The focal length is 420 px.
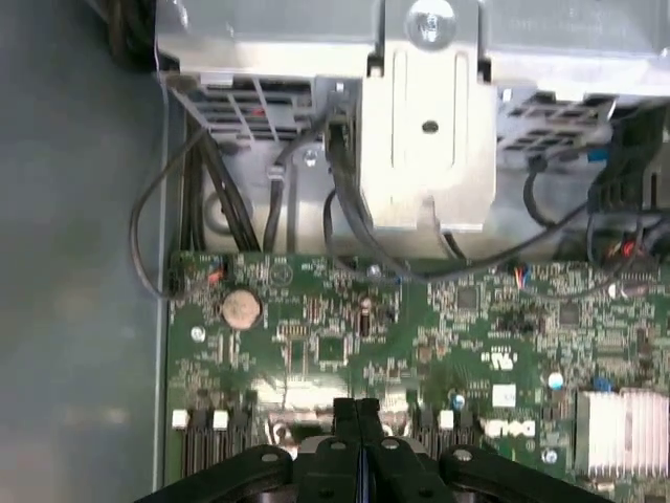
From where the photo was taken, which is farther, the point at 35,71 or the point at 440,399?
the point at 440,399

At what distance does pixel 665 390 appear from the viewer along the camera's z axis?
0.755 ft

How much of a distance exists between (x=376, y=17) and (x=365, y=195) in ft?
0.209

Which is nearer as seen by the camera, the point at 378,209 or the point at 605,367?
the point at 378,209

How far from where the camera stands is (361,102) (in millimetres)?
146

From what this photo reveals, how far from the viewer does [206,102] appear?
6.95 inches

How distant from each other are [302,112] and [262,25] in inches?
1.80

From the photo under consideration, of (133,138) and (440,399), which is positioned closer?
(133,138)

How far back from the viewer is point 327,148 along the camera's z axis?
16.9 cm

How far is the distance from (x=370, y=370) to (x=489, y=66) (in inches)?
6.14

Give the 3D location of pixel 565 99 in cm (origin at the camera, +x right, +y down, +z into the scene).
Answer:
(8.9, -6.0, 15.6)

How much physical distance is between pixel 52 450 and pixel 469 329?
19.2cm

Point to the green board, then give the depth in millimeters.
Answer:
(335, 346), 226 millimeters

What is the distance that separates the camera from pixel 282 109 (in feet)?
0.600

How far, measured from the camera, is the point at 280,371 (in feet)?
0.737

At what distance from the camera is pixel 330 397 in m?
0.225

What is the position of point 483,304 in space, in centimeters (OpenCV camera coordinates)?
(8.3, 2.7, 22.8)

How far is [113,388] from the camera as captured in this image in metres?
0.170
